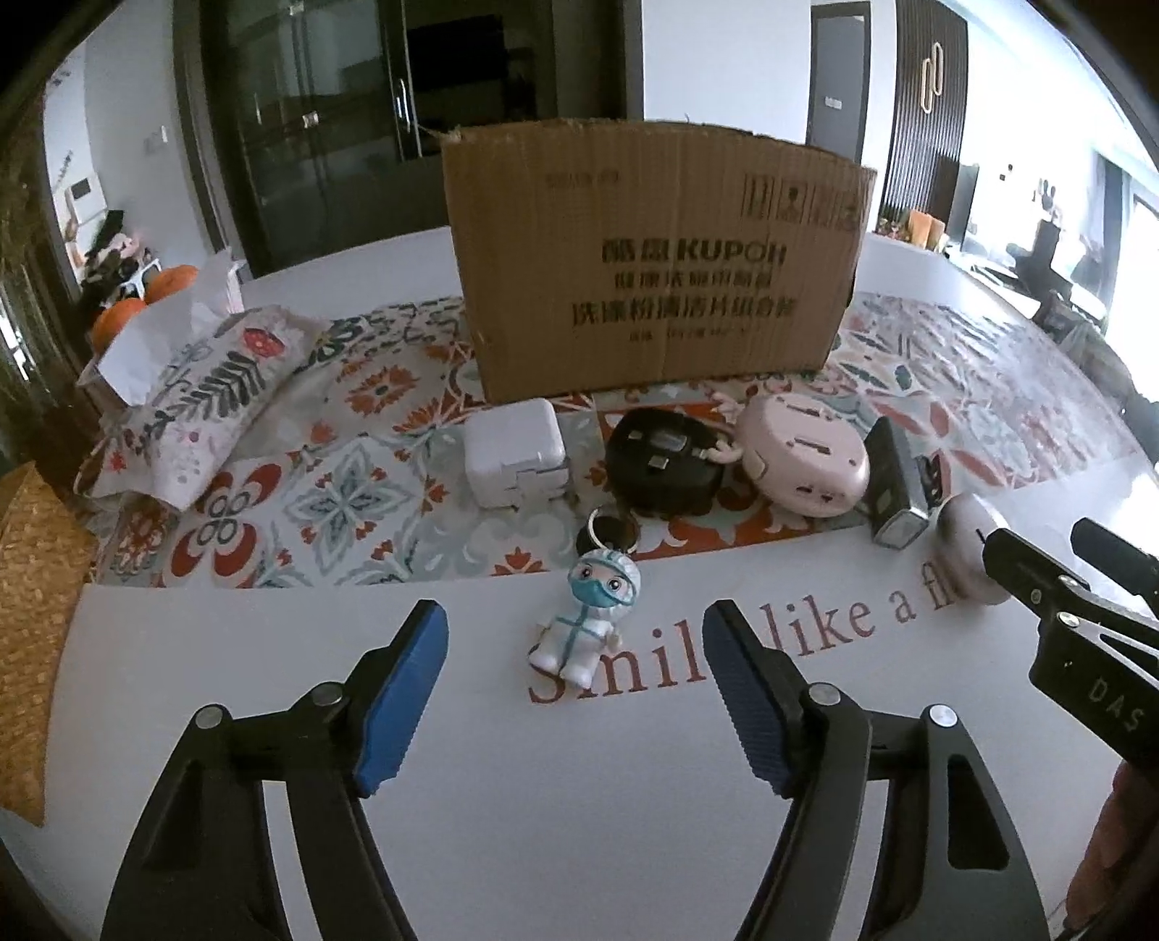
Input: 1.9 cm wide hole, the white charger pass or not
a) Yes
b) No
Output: b)
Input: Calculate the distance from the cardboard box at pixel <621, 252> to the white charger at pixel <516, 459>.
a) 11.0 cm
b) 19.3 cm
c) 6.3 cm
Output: a)
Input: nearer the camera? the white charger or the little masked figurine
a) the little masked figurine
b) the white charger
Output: a)
